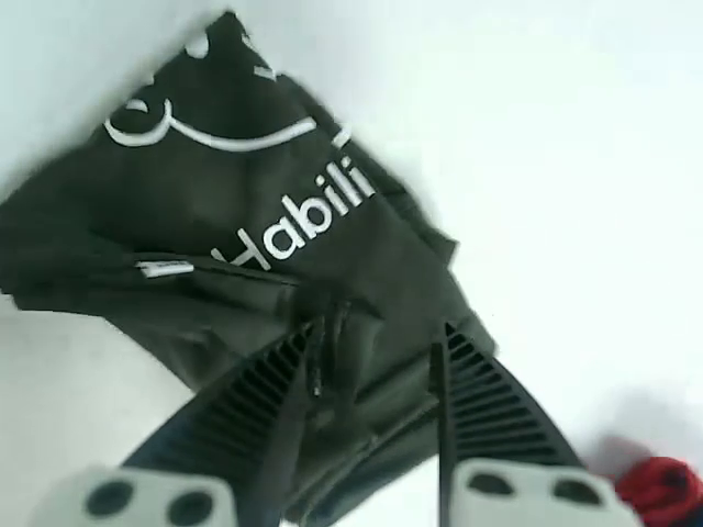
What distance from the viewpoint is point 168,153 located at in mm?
187

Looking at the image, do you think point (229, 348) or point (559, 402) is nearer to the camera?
point (229, 348)

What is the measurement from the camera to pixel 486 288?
0.225 m

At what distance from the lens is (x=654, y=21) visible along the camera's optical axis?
0.730 ft

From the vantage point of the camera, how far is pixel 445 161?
21.6 centimetres

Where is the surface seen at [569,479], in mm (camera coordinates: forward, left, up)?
(77, -32, -33)

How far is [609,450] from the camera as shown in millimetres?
241

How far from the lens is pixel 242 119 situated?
0.190 metres

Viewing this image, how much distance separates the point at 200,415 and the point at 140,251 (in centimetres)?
11.3

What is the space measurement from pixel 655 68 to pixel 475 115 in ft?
0.287

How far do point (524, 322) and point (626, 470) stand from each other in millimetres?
93

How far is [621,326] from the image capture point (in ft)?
0.772

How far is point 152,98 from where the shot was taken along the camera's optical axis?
0.189 m

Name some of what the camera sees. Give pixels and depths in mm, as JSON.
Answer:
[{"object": "small white sewn tag", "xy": [165, 269], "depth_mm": 185}]

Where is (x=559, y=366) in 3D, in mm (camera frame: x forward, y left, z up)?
(233, -93, -48)

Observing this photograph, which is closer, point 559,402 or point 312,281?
point 312,281

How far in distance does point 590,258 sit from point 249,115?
163mm

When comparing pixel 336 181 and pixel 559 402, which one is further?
pixel 559 402
